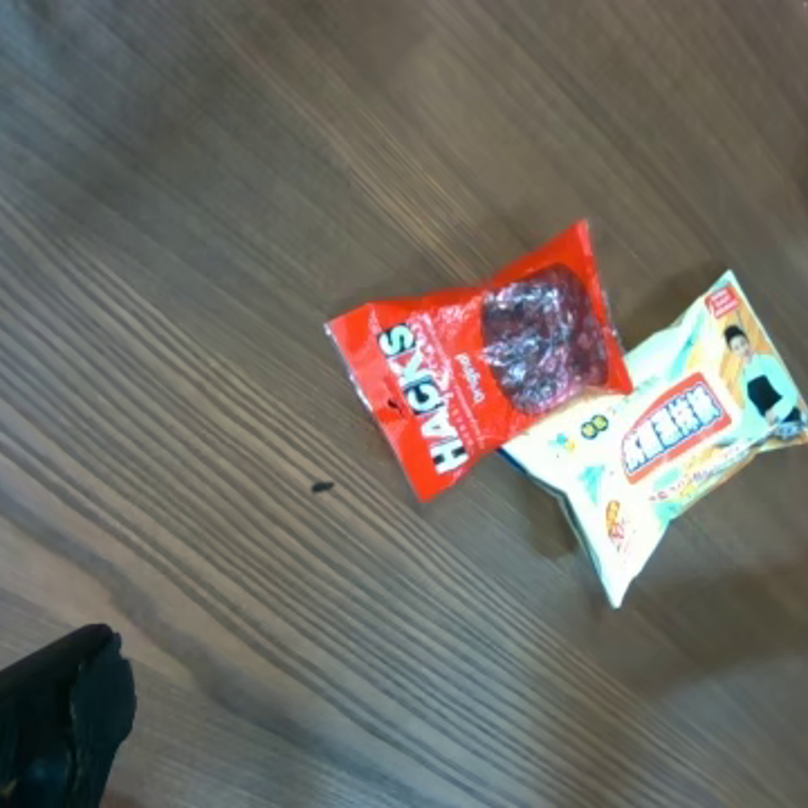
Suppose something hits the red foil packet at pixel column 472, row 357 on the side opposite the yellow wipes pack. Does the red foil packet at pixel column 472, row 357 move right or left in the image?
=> Right
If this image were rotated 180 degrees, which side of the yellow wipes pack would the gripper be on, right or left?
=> Right
